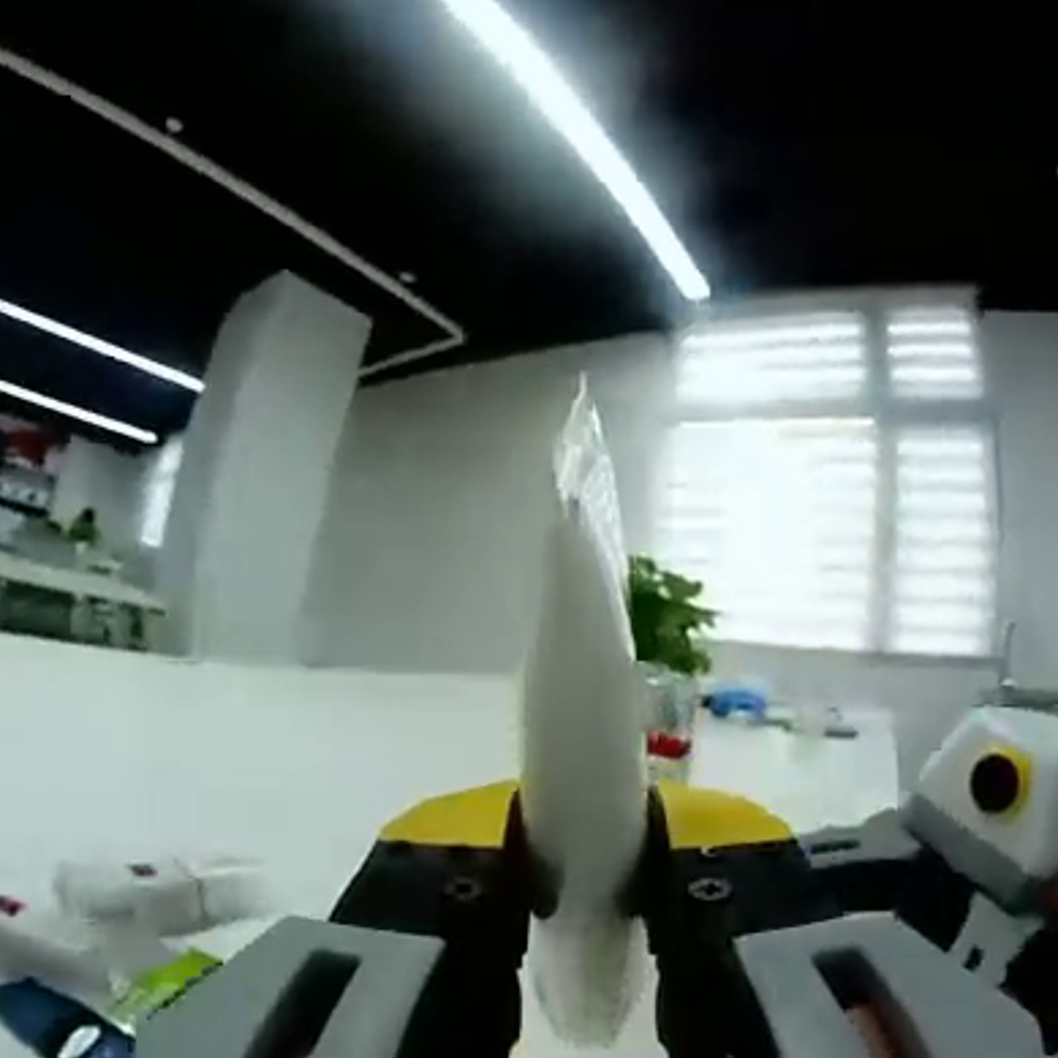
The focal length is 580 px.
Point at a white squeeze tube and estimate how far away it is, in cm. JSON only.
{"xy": [583, 743], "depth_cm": 8.5}
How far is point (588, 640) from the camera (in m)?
0.09
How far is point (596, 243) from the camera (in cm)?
268.0
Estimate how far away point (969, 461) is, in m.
2.11
